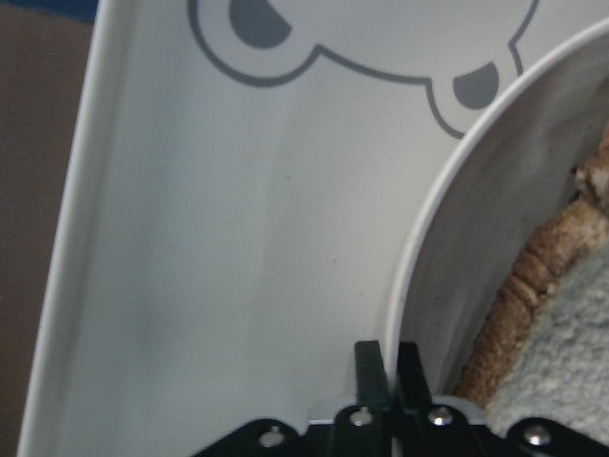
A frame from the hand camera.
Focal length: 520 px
Input: Is the bread at x=587, y=342 leftwards compared to the claw? True or false?
Output: False.
